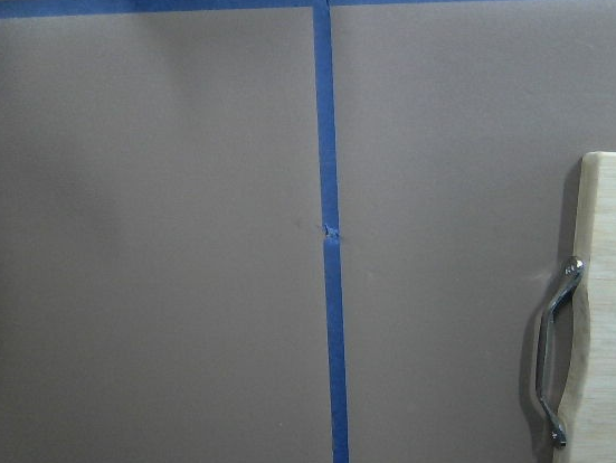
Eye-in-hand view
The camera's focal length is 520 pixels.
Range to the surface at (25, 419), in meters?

0.31 m

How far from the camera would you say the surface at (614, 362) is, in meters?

0.31 m

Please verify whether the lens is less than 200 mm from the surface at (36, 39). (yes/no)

No

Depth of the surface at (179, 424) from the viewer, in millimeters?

316 mm

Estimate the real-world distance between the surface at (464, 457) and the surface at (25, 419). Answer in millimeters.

271 mm

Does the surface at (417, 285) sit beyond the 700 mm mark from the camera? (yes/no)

No

